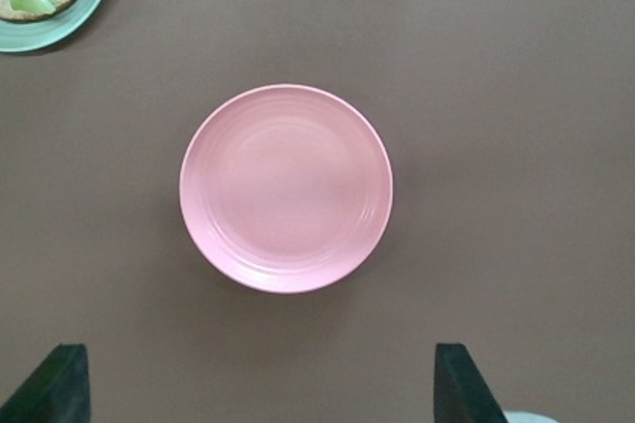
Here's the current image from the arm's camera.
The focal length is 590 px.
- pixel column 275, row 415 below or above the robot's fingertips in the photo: below
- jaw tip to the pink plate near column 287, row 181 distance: 40.2 cm
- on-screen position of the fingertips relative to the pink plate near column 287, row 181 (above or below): below
